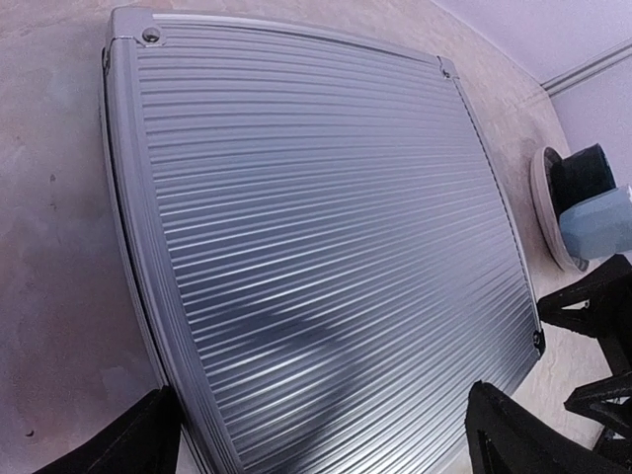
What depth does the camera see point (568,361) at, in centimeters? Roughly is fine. about 35 centimeters
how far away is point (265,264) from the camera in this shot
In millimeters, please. about 103 millimeters
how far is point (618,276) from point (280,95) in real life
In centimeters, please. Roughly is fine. about 23 centimeters
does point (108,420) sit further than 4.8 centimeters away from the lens yes
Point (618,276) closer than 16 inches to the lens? yes
